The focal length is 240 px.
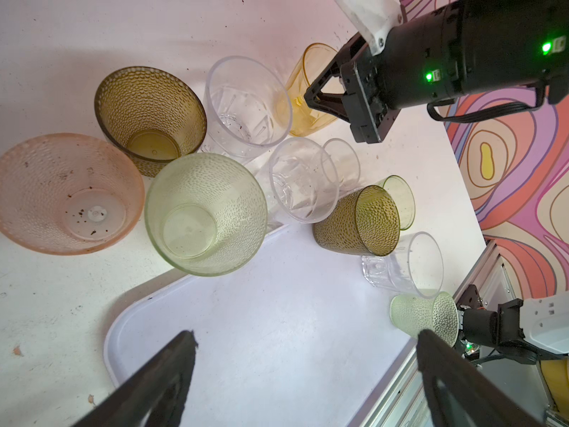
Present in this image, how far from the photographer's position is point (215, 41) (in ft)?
1.036

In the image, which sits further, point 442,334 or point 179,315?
point 442,334

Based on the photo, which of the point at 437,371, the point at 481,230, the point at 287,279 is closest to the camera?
the point at 437,371

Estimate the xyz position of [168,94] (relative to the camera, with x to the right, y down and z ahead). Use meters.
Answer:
(-0.099, -0.097, 0.215)

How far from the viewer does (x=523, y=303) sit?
348 mm

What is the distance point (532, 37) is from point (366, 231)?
18.1cm

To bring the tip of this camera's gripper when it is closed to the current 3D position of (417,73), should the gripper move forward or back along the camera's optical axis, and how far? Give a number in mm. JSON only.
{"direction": "forward", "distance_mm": 67}

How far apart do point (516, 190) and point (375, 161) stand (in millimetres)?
432

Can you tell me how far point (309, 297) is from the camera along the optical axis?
318mm

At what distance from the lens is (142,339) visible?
23.0 centimetres

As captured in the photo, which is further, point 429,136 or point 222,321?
point 429,136

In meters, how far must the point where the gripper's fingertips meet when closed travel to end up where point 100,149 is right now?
0.183

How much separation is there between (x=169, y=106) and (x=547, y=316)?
1.761 ft

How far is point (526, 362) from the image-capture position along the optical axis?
35.5 centimetres

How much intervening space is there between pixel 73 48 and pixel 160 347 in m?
0.275

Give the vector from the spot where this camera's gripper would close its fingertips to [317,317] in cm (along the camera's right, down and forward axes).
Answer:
(3.7, 8.1, 22.5)

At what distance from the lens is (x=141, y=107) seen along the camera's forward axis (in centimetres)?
22.6

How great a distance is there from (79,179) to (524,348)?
0.617 m

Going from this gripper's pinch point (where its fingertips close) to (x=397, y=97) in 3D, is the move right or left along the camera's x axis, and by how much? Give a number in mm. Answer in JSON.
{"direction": "right", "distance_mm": 83}

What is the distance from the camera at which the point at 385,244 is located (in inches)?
10.52

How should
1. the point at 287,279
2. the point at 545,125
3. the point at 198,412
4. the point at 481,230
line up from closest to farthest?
1. the point at 198,412
2. the point at 287,279
3. the point at 545,125
4. the point at 481,230

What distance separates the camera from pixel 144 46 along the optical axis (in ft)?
0.898

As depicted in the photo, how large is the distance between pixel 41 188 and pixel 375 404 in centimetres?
43.3

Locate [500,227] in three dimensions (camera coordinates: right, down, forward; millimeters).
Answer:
(593, 35, 603)

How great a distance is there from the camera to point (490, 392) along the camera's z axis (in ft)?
0.192

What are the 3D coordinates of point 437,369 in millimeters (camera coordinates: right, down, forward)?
(52, 49, 77)

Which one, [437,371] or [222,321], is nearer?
[437,371]
